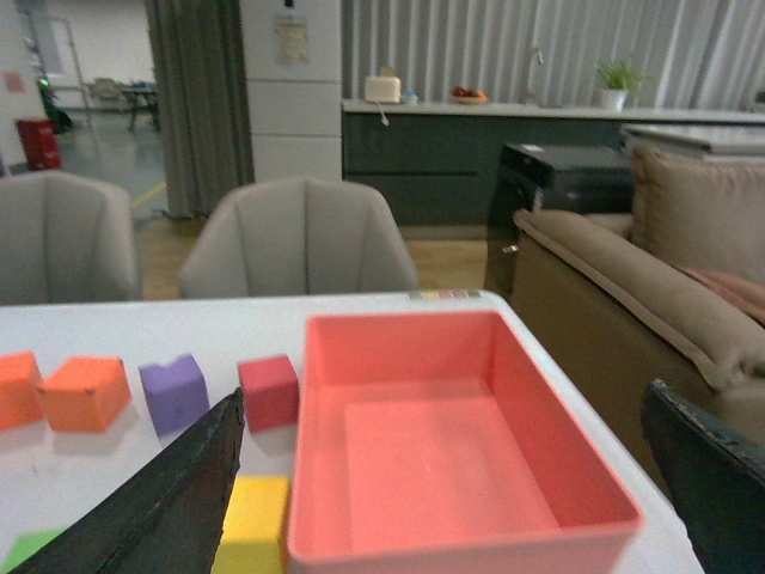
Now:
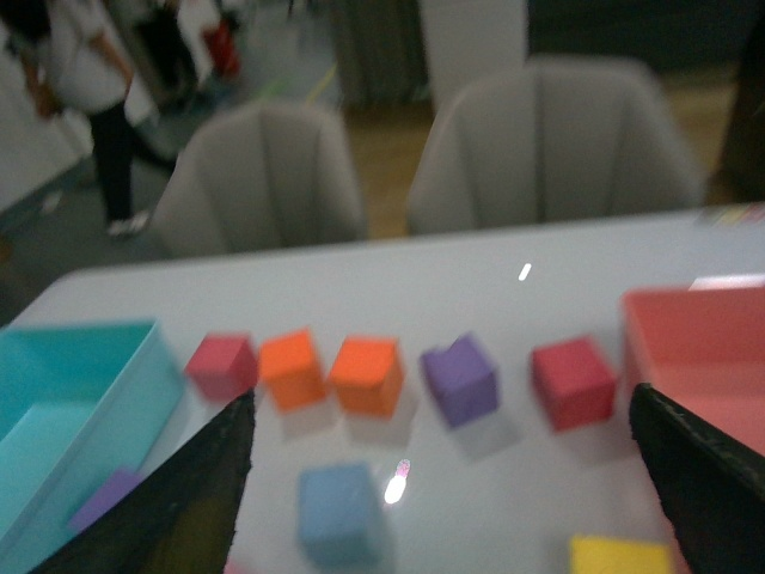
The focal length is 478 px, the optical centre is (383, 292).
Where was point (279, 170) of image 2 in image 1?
[57, 234]
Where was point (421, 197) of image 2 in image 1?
[193, 267]
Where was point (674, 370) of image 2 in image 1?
[358, 387]
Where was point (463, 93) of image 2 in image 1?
[242, 188]
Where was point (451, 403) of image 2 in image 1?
[156, 405]
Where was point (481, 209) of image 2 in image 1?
[251, 284]
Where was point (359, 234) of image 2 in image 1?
[128, 297]
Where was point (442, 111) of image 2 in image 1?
[224, 202]
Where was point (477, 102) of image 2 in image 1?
[253, 196]
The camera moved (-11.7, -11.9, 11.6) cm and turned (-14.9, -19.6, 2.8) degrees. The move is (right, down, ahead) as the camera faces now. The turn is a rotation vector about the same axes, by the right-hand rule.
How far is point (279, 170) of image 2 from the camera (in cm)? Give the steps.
Same point in image 1: (57, 234)
Lens distortion: small
Without the rotation = (57, 234) rotated by (14.9, 19.6, -2.8) degrees = (242, 131)
Disparity in y = 131 - 170 = -39 px
Pixels from centre = 131 - 292 = -161 px
Depth = (focal length * move down - pixels from centre * move ahead) / disparity = (478 * (-11.9) - (-161) * 11.6) / (-39) = (-5688.2 - (-1867.6)) / (-39) = -3820.6 / (-39) = 98.0 cm
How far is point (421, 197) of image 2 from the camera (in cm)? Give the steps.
Same point in image 1: (193, 267)
Lens distortion: small
Without the rotation = (193, 267) rotated by (14.9, 19.6, -2.8) degrees = (358, 149)
Disparity in x = 358 - 421 = -63 px
Pixels from centre = 358 - 383 = -25 px
Depth = (focal length * move right - pixels from centre * move ahead) / disparity = (478 * (-11.7) - (-25) * 11.6) / (-63) = (-5592.6 - (-290)) / (-63) = -5302.6 / (-63) = 84.2 cm
